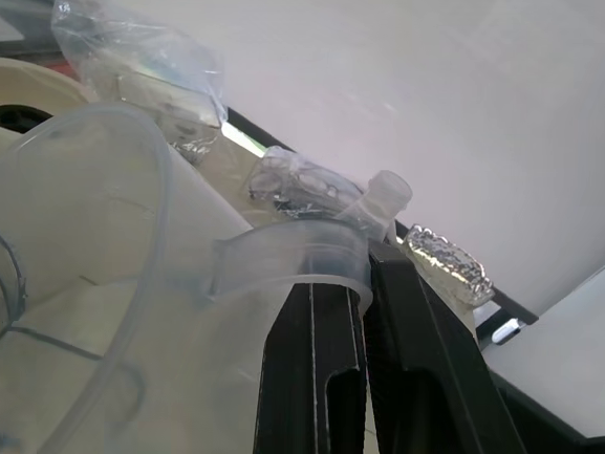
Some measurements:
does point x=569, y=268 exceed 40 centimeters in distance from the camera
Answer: Yes.
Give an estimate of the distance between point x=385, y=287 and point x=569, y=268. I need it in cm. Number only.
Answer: 93.3
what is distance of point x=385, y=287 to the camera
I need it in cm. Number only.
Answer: 7.2
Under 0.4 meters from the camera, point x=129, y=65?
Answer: No.
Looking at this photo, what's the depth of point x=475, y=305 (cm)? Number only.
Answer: 64.7
